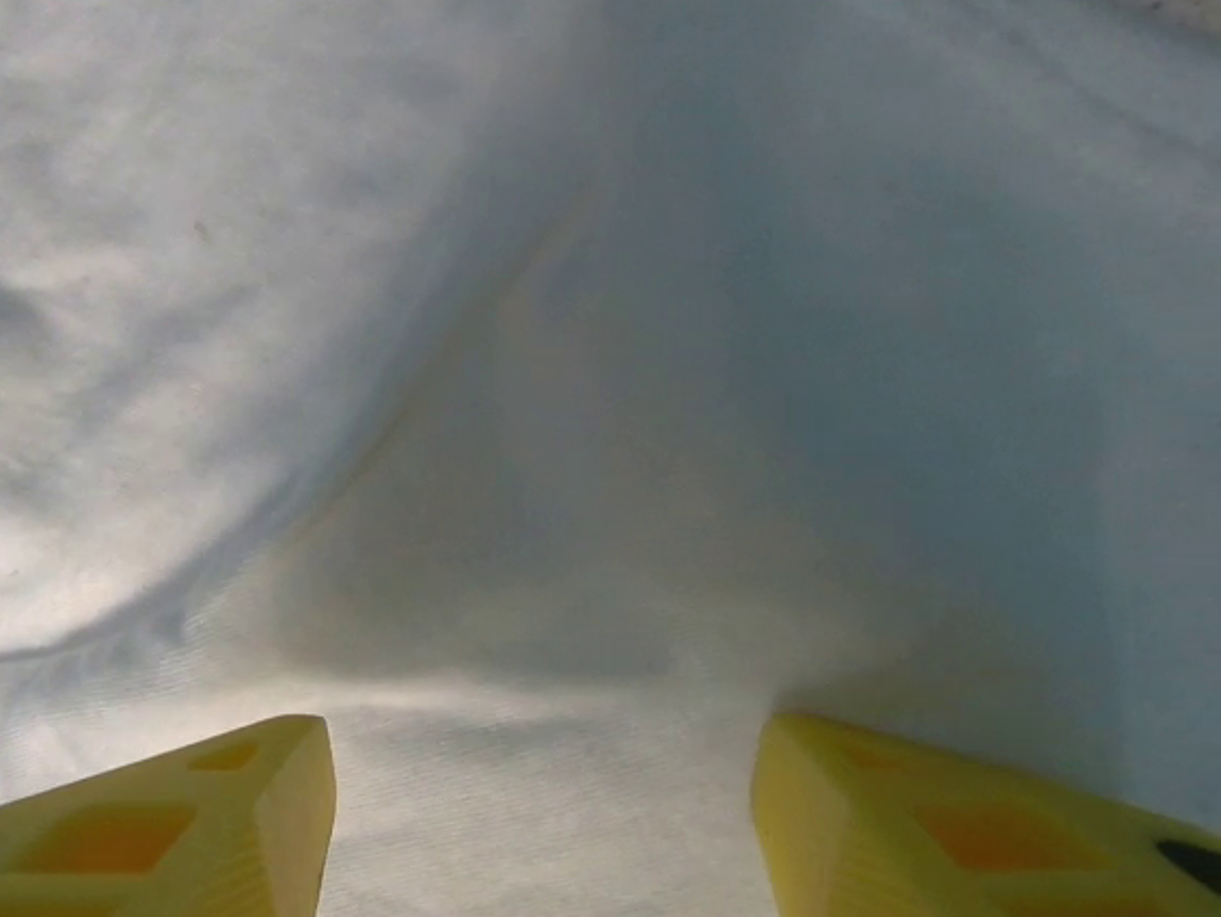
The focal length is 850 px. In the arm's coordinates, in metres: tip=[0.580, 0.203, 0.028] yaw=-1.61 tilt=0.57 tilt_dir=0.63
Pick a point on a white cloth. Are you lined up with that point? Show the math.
White cloth: pixel (538, 348)
Spot straight below the gripper: (575, 727)
Error right in the image ≈ -0.004 m
Error up in the image ≈ 0.046 m
Image right, in the arm's axes = (cos(yaw), sin(yaw)) = (cos(-1.61), sin(-1.61)) = (-0.039, -0.999)
Image up, in the arm's axes = (-sin(yaw), cos(yaw)) = (0.999, -0.039)
Move = error right · image right + error up · image up = -0.004 · (-0.039, -0.999) + 0.046 · (0.999, -0.039) = (0.046, 0.002) m
New position = tip + move = (0.580, 0.203) + (0.046, 0.002) = (0.626, 0.205) m
Length of the move = √(0.046² + 0.002²) = 0.046 m
Lined up (within 0.02 m)? 0.046 ≥ 0.02, so no
